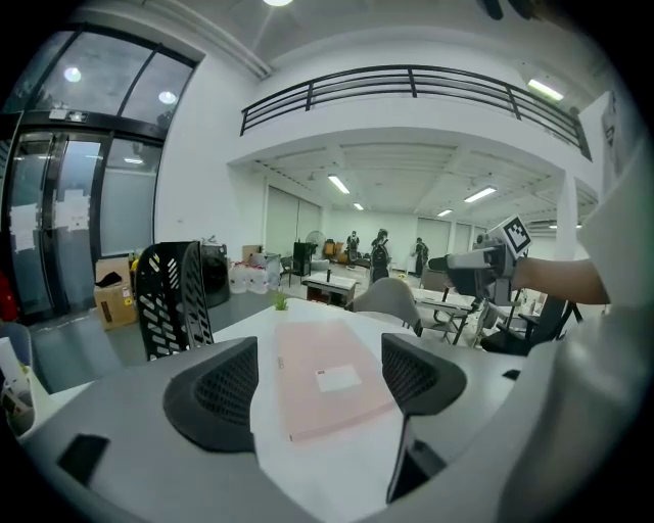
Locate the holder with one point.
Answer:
(174, 296)

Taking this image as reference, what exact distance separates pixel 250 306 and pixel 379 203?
546.9 cm

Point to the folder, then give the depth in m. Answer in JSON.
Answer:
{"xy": [327, 378], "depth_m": 0.280}

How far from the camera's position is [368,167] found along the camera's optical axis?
2.89m

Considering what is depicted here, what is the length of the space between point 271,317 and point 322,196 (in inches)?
235.86

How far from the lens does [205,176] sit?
213.1 cm

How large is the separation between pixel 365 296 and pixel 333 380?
35.12 inches

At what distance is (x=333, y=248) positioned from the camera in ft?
20.04

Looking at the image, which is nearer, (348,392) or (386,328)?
(348,392)

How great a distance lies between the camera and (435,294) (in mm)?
1675

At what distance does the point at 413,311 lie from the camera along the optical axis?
918 millimetres

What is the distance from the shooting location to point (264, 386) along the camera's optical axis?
0.26 meters

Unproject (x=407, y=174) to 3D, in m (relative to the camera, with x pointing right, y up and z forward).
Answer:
(1.875, 1.947, 2.881)

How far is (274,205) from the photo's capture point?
4.04 meters

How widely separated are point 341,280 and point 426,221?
5484 mm

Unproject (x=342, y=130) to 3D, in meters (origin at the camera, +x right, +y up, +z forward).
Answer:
(0.249, 1.608, 1.528)

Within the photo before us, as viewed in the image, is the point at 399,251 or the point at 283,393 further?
the point at 399,251

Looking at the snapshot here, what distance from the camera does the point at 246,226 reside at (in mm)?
3212

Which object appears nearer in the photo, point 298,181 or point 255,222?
point 255,222
